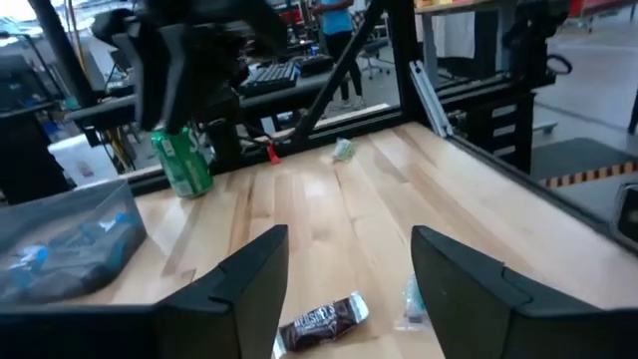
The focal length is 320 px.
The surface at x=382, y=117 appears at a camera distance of 0.615 metres.
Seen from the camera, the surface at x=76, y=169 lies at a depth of 3.184 metres.
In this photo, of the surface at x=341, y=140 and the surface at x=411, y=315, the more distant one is the surface at x=341, y=140.
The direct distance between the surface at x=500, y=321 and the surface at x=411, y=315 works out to 0.185 metres.
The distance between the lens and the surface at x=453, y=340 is 0.079 metres.
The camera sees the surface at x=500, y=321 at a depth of 0.061 metres.
